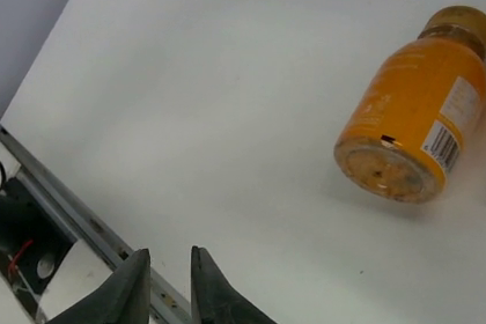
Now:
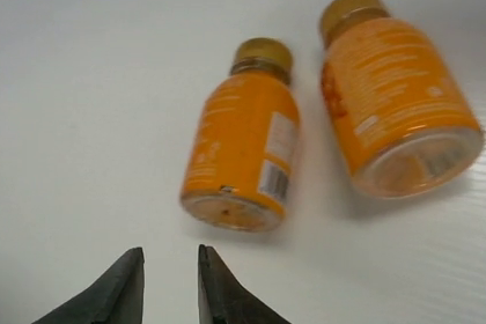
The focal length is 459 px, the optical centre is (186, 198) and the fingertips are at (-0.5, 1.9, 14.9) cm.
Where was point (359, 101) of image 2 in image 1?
out of view
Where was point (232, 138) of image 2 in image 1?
[405, 94]
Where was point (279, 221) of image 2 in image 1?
[436, 191]
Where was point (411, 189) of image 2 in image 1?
out of view
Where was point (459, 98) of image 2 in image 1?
out of view
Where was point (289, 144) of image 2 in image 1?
[468, 111]
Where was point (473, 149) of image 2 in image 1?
out of view
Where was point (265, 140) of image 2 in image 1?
[442, 102]
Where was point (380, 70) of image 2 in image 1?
out of view
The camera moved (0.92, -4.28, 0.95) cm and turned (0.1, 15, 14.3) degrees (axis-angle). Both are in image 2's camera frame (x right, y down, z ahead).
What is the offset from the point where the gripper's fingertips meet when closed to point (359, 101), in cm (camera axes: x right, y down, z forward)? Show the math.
In image 1: out of view, so can't triangulate
Estimated depth: about 22.5 cm
Right of the camera = (x - centre x) * depth / focal length = (359 - 186) * 22.5 / 459 = 8.5 cm
Down from the camera = (y - centre y) * depth / focal length = (101 - 198) * 22.5 / 459 = -4.8 cm
Offset = (right, down, depth) - fingertips = (8.5, -4.8, 22.5) - (-0.5, 1.9, 14.9) = (9.0, -6.7, 7.6) cm
Between the fingers? no
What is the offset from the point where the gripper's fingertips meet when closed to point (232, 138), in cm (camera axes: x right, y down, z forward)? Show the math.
In image 1: (405, 94)
Lens distortion: small
With the camera's turn undone = (405, 94) rotated by (-0.1, -15, -14.3) degrees = (243, 70)
Disparity in y = 70 - 138 = -68 px
Pixels from centre = 70 - 198 = -128 px
Depth = (focal length * move down - pixels from centre * move ahead) / disparity = (459 * (-4.28) - (-128) * 0.95) / (-68) = (-1964.52 - (-121.6)) / (-68) = -1842.92 / (-68) = 27.1 cm
Right of the camera = (x - centre x) * depth / focal length = (232 - 186) * 27.1 / 459 = 2.7 cm
Down from the camera = (y - centre y) * depth / focal length = (138 - 198) * 27.1 / 459 = -3.5 cm
Offset = (right, down, depth) - fingertips = (2.7, -3.5, 27.1) - (-0.5, 1.9, 14.9) = (3.2, -5.4, 12.2) cm
Between the fingers? no
